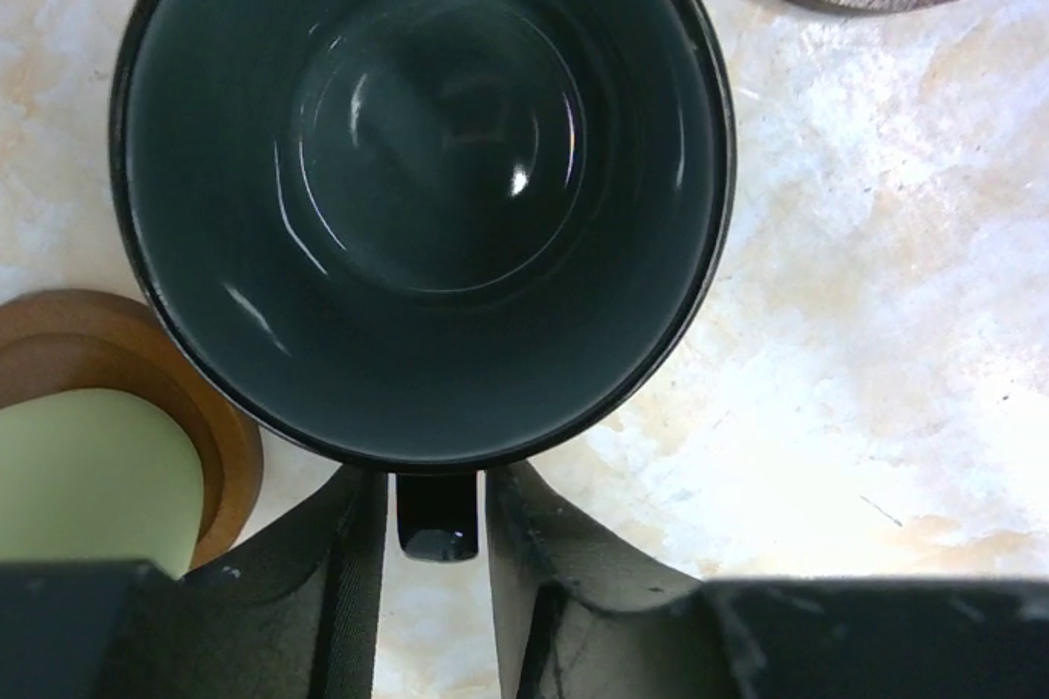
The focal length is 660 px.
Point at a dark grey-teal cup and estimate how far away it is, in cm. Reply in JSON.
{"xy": [422, 212], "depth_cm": 13.3}
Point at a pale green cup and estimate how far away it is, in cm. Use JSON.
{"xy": [9, 475], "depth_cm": 14.6}
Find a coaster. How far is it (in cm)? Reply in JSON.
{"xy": [92, 342], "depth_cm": 20.2}
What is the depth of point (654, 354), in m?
0.10
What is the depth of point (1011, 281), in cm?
18.5
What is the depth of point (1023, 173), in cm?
17.4
